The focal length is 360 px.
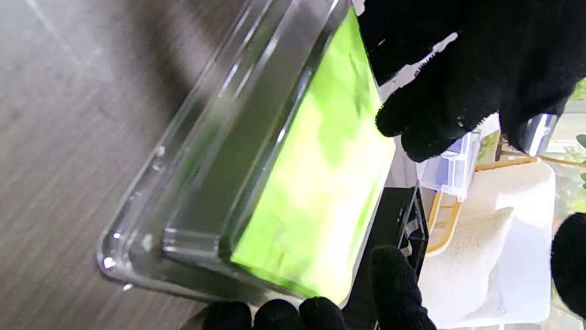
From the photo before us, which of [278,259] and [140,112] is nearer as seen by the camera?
[140,112]

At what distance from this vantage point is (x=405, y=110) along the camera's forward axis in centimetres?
18.1

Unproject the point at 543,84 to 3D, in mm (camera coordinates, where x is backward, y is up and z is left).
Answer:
(-111, 27, -84)

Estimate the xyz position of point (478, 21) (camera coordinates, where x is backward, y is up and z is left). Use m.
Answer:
(-0.144, 0.061, -0.079)

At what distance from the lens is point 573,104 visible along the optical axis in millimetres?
638

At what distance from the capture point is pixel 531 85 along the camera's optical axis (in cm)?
11.3

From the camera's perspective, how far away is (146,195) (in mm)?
122

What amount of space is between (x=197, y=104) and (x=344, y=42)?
0.074 metres

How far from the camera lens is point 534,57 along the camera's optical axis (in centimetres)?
11.0

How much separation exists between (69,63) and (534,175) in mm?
680

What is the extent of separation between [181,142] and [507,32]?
124 millimetres

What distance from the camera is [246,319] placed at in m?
0.119

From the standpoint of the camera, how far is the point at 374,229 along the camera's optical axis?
12.29 inches

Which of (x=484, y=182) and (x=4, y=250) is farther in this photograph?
(x=484, y=182)

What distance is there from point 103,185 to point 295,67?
0.265ft

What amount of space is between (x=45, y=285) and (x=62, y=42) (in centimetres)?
6.2

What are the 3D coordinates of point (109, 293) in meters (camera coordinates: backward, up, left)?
(-0.116, -0.040, 0.056)

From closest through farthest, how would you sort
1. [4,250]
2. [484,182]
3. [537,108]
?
[4,250], [537,108], [484,182]

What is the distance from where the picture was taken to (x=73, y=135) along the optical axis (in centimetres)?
10.1

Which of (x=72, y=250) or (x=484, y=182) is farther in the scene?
(x=484, y=182)

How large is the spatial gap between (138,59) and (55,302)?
7.1 cm

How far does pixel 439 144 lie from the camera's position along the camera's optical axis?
17.4 cm

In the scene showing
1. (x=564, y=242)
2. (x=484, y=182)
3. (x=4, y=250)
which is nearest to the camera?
(x=564, y=242)
